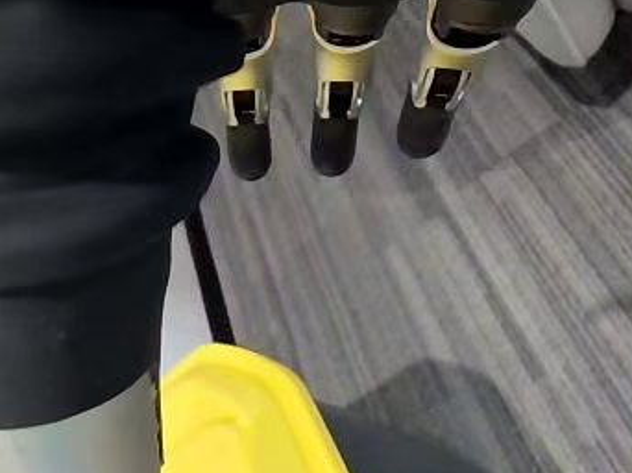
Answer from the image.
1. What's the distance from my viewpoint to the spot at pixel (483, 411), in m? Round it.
It's 0.64 m away.
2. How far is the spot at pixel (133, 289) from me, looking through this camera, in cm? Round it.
6 cm or so.
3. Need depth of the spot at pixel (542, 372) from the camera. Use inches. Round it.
About 24 in from the camera.
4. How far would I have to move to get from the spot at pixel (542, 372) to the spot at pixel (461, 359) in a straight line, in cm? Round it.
Looks like 9 cm.
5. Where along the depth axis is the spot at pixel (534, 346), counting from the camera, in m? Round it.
About 0.63 m.
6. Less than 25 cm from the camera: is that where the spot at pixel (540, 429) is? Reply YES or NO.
NO
